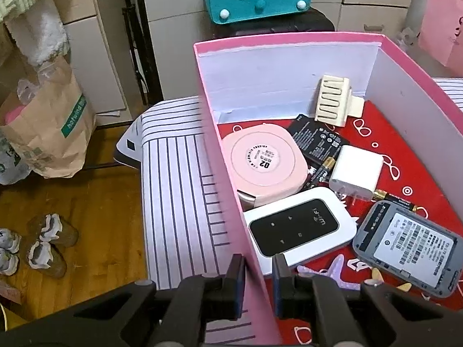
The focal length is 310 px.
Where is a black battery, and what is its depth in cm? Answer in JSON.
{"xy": [314, 137], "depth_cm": 31.2}
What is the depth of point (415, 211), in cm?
25.2
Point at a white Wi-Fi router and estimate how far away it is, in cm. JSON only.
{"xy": [300, 226], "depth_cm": 24.8}
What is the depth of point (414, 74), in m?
0.259
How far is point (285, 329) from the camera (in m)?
0.201
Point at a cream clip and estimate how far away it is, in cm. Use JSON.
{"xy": [335, 100], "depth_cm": 30.4}
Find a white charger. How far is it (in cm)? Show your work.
Position in the image: (355, 172)
Edge pixels: (334, 166), (378, 180)
Size in pixels = sqrt((378 - 334)^2 + (180 - 166)^2) = 46 px
Real size ≈ 4.3 cm
Distance from the camera = focal length * real size / size in pixels = 310 * 4.3 / 46 = 29.0 cm
